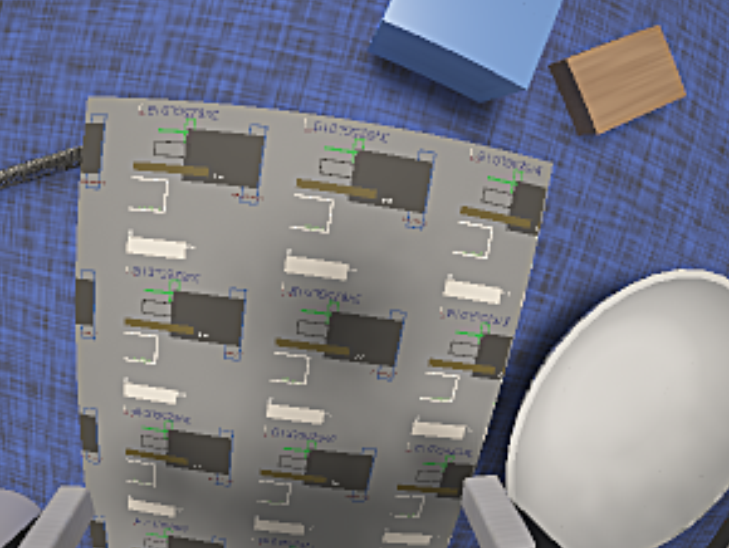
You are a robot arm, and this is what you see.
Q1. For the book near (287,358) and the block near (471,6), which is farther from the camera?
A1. The book.

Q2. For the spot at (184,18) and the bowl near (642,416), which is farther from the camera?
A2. The bowl near (642,416).

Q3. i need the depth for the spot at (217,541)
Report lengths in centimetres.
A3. 19.2 cm.

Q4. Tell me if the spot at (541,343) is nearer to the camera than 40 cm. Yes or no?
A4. Yes.

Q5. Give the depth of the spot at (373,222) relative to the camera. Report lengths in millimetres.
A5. 169 mm.

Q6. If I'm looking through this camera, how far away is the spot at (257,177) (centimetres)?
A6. 16.2 cm.

